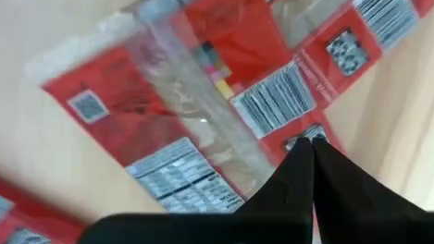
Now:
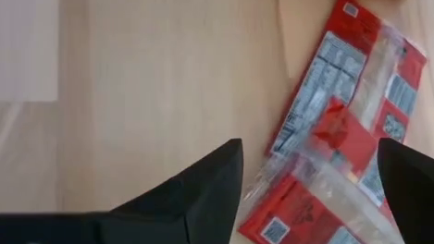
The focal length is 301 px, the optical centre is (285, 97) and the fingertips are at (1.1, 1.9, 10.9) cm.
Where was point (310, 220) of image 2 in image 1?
[141, 113]
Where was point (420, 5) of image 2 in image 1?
out of view
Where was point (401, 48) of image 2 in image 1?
out of view
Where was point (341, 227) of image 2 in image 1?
[184, 138]
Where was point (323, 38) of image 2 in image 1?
out of view
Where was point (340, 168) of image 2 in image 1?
[206, 69]
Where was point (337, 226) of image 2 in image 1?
[179, 135]
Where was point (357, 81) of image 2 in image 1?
out of view
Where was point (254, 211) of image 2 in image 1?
[63, 72]
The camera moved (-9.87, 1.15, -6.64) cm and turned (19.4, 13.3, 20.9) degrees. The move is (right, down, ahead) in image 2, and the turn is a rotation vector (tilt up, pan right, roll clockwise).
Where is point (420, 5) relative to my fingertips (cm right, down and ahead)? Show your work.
In image 1: out of view, so can't triangulate
Estimated depth ≈ 31.4 cm
Right of the camera ≈ 14.2 cm
Down from the camera ≈ -9.7 cm
From the fingertips = (right, down, depth) − fingertips = (14.2, -9.7, 31.4) − (1.1, 1.9, 10.9) = (13.1, -11.6, 20.5) cm
Between the fingers? no
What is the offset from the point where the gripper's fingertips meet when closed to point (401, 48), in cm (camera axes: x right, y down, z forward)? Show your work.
In image 1: out of view, so can't triangulate
Estimated depth ≈ 26.7 cm
Right of the camera = (x − centre x) × depth / focal length = (401 − 285) × 26.7 / 301 = 10.3 cm
Down from the camera = (y − centre y) × depth / focal length = (48 − 97) × 26.7 / 301 = -4.3 cm
From the fingertips = (right, down, depth) − fingertips = (10.3, -4.3, 26.7) − (1.1, 1.9, 10.9) = (9.2, -6.2, 15.8) cm
Between the fingers? no
